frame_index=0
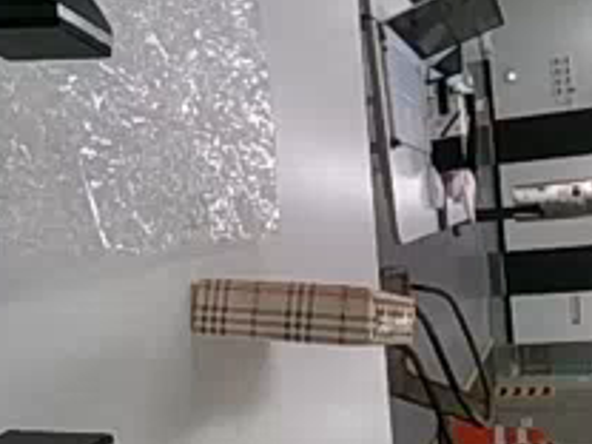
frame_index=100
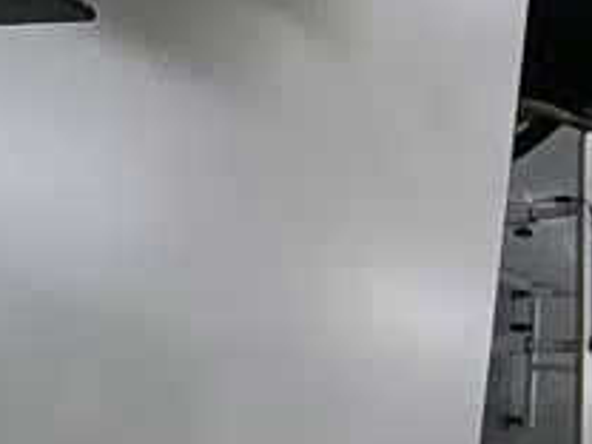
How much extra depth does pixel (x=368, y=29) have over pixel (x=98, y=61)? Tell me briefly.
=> Looks like 16.0cm.
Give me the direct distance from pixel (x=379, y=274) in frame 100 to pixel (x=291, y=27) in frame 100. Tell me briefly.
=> I'd say 17.9cm.
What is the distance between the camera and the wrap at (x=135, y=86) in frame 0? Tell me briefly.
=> Maybe 29.5cm.
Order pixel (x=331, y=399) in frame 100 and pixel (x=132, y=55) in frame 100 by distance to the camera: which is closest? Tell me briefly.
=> That would be pixel (x=132, y=55) in frame 100.
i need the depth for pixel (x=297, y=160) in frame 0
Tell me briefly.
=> 52.5cm.
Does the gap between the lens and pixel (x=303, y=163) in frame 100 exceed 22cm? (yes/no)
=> yes
